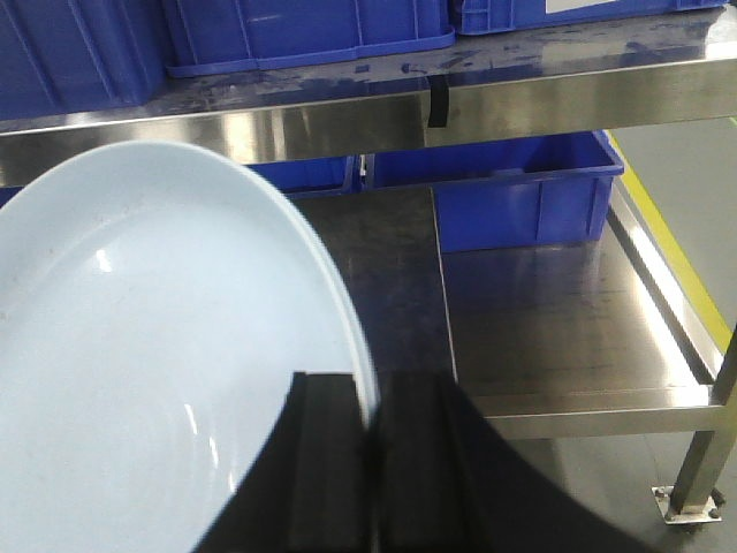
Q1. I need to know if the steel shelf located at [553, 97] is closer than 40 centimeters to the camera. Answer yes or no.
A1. No

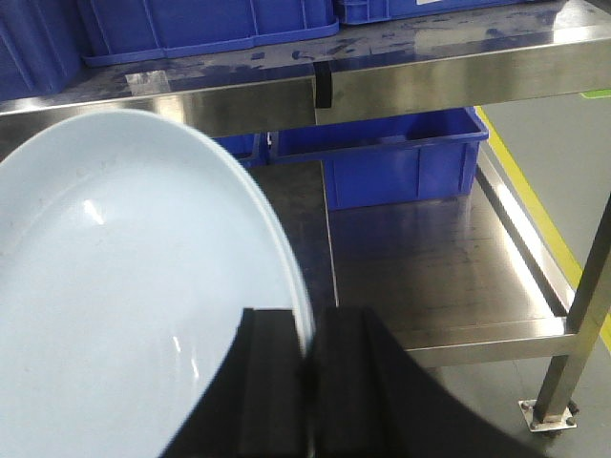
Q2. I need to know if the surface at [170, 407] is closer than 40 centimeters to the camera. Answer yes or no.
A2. Yes

